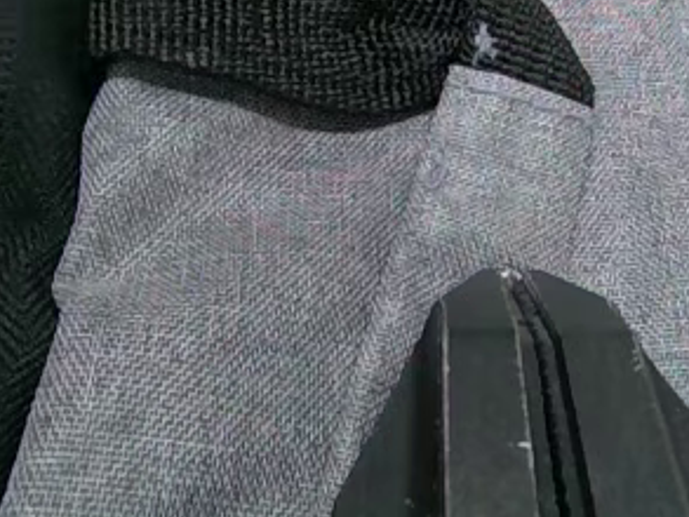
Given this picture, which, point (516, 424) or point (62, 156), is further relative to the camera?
point (62, 156)

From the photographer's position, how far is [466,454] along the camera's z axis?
66mm

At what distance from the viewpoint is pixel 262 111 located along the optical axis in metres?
0.120

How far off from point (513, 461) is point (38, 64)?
8.0cm

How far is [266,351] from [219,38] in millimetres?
44

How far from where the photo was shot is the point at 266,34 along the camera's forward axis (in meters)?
0.121

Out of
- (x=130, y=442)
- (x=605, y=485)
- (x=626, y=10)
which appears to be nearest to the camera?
(x=605, y=485)

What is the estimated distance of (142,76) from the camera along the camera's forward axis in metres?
0.120

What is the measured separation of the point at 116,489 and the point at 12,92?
0.050m

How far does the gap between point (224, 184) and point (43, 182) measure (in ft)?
0.067

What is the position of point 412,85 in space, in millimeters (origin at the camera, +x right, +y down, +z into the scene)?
(9, -23, 120)

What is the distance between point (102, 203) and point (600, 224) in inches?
2.34

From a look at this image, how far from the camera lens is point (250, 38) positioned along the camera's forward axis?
0.120 m

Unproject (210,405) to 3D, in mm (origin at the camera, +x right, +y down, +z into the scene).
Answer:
(-13, 15, 95)

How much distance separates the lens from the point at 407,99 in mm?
119

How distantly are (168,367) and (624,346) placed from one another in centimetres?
4.7

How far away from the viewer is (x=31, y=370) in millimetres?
96

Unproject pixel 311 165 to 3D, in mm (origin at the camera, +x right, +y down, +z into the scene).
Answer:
(-4, -12, 116)

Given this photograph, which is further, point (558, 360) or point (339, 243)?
point (339, 243)

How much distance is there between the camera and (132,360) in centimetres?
9.6

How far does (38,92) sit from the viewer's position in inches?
4.46

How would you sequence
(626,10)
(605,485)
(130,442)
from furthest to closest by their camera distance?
(626,10), (130,442), (605,485)

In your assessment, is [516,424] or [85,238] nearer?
[516,424]
